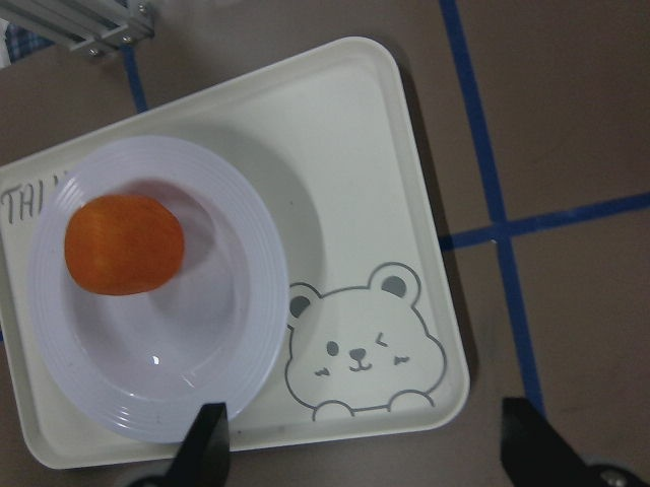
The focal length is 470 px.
Tell me the horizontal and vertical moves to align the end effector with the tray @ x=312, y=126.

2.3 cm to the left, 12.0 cm up

Along the gripper's pointing direction, would the orange @ x=125, y=242 lie beyond a 9 cm advance?

Yes

How far from the tips of my gripper is the round plate @ x=138, y=360?

27.8 cm

Tell me whether the jaws would still fall short of the tray @ x=312, y=126 once pushed 9 cm along their axis.

Yes

